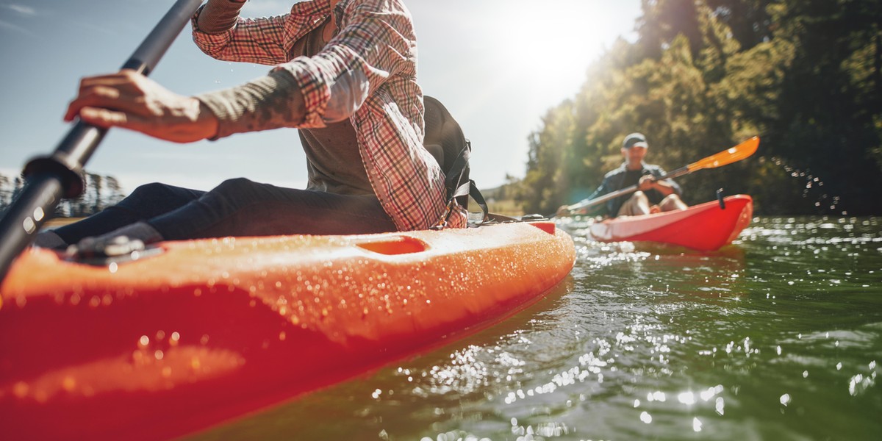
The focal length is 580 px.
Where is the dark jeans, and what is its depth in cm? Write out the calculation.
Pixel: (237, 212)
Edge pixels: (57, 228), (385, 212)
Size in the image = sqrt((385 - 57)**2 + (228 - 212)**2) = 328 px
Real size ~ 84.3 cm
Distance from the camera = focal length * real size / size in the image = 580 * 84.3 / 328 = 149.1 cm
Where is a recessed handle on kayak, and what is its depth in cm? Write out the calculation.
Pixel: (395, 245)
Edge pixels: (356, 245), (428, 245)
Size in the image = 428 - 356 = 72 px
Real size ~ 18.9 cm
Distance from the camera = focal length * real size / size in the image = 580 * 18.9 / 72 = 152.2 cm
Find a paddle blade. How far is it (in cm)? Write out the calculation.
Pixel: (727, 155)
Edge pixels: (689, 170), (758, 144)
Size in the image = sqrt((758 - 689)**2 + (170 - 144)**2) = 74 px
Real size ~ 56.7 cm
Distance from the camera = focal length * real size / size in the image = 580 * 56.7 / 74 = 444.4 cm
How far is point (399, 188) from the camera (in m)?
1.604
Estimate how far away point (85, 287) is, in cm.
101.2
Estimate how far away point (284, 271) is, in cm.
121.7
